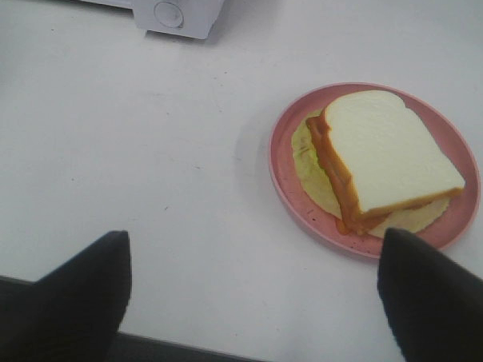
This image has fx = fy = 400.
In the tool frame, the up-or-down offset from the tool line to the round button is 5.8 cm up.
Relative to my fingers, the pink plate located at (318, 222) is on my right.
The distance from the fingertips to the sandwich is 26.8 cm.
